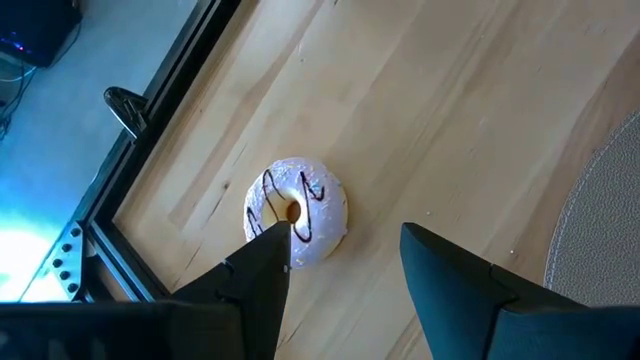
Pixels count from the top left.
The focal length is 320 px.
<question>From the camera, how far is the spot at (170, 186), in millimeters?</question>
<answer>The depth is 336 mm.</answer>
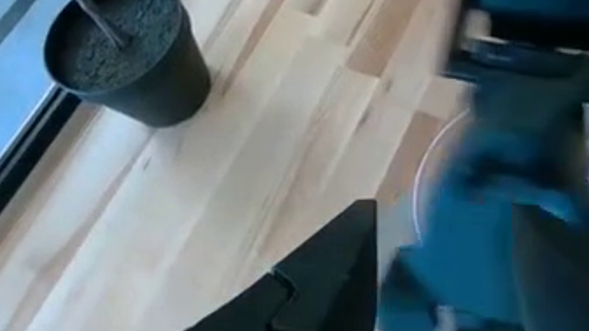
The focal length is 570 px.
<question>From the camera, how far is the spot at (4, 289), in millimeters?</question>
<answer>The depth is 549 mm.</answer>
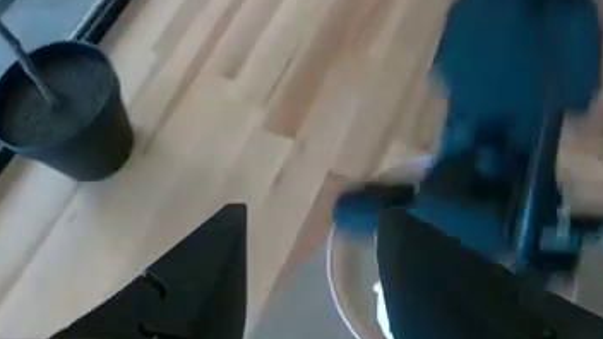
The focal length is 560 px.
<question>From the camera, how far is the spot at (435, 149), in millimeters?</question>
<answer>The depth is 519 mm.</answer>
